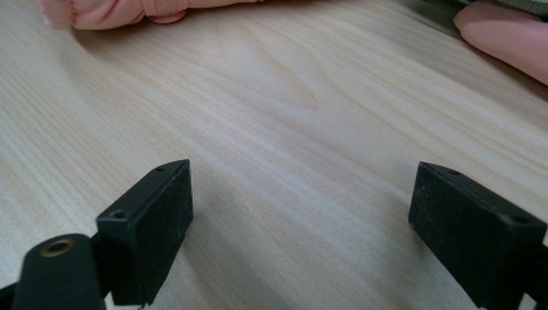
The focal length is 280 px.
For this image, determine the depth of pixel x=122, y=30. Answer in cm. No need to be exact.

15

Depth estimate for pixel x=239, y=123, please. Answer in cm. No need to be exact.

12

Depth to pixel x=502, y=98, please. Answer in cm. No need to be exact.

13

